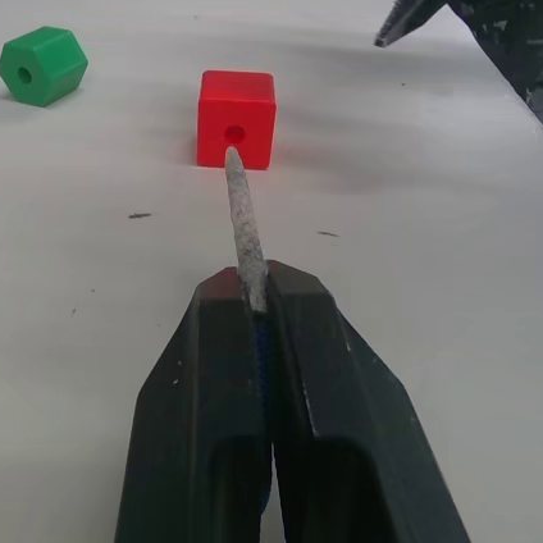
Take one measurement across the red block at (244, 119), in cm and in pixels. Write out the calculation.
Actual size ~ 2.9 cm
Edge pixels: (198, 117), (276, 122)
Size in pixels = sqrt((276 - 198)**2 + (122 - 117)**2) = 78 px
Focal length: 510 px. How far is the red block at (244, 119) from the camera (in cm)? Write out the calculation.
Depth = focal length * actual size / size in pixels = 510 * 2.9 / 78 = 19.0 cm
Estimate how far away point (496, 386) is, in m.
0.120
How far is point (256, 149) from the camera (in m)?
0.197
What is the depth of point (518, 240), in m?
0.167
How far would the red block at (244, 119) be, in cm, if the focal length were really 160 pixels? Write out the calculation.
Depth = focal length * actual size / size in pixels = 160 * 2.9 / 78 = 5.9 cm
